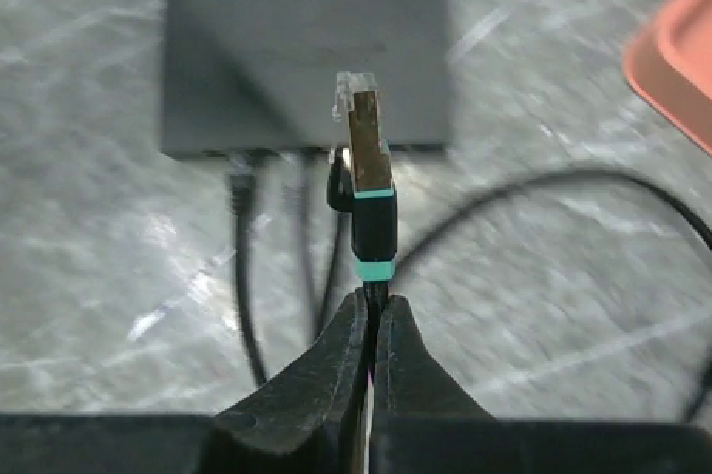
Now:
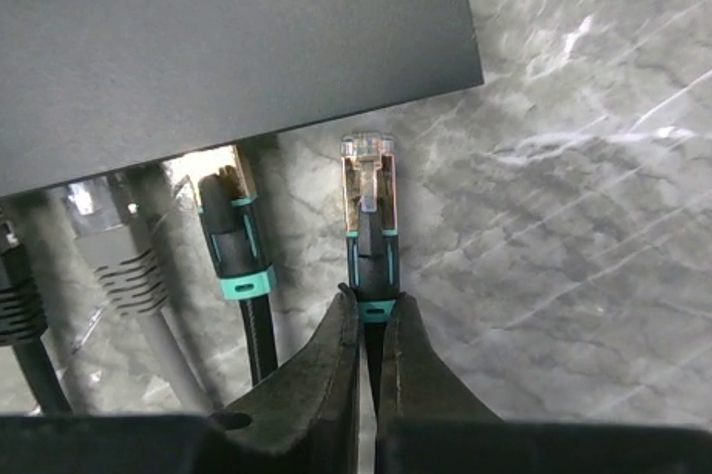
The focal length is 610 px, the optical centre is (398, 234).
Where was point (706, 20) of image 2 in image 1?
[543, 148]
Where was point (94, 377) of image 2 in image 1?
[256, 246]
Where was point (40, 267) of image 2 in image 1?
[252, 192]
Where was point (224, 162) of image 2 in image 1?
[347, 156]
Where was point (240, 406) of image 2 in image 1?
on the gripper
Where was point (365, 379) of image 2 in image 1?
on the gripper
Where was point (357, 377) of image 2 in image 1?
on the gripper
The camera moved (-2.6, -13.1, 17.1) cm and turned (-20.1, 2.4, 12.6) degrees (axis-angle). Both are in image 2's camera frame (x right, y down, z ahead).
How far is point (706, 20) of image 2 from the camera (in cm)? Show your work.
Match in image 1: (543, 148)
Lens distortion: small
Without the rotation = (543, 148) rotated by (20.1, -2.4, -12.6) degrees = (483, -121)
Shift in x = 483 - 706 = -223 px
Pixels from centre = 483 - 398 = 85 px
Depth = (focal length × move right - pixels from centre × move ahead) / shift = (610 × (-2.6) - 85 × 17.1) / (-223) = (-1586 - 1453.5) / (-223) = -3039.5 / (-223) = 13.6 cm
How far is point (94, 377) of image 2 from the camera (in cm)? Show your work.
Match in image 1: (256, 246)
Lens distortion: small
Without the rotation = (256, 246) rotated by (20.1, -2.4, -12.6) degrees = (203, 62)
Shift in y = 62 - 377 = -315 px
Pixels from centre = 62 - 234 = -172 px
Depth = (focal length × move down - pixels from centre × move ahead) / shift = (610 × (-13.1) - (-172) × 17.1) / (-315) = (-7991 - (-2941.2)) / (-315) = -5049.8 / (-315) = 16.0 cm
